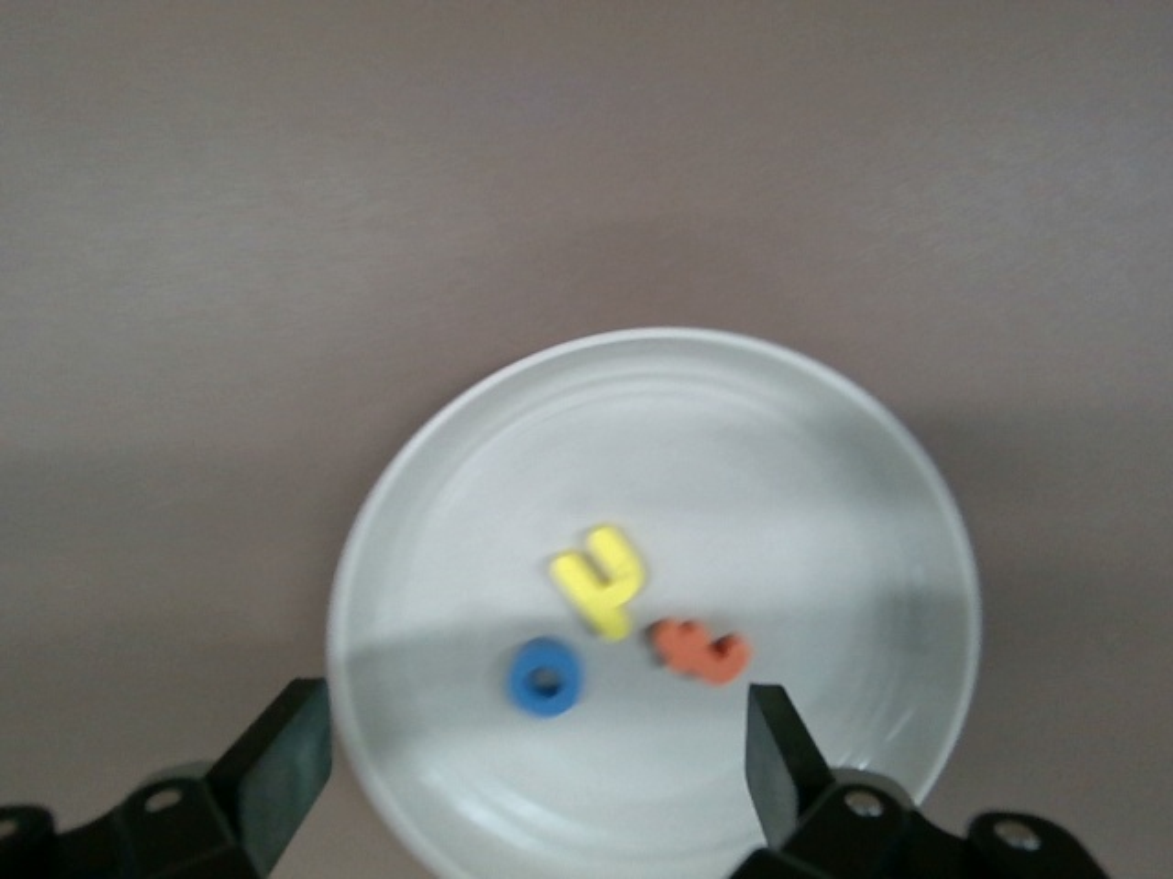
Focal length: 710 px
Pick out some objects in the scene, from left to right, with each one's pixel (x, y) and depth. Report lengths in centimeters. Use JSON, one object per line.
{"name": "blue letter o", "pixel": [545, 676], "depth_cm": 23.7}
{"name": "white plate", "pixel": [761, 493], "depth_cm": 23.1}

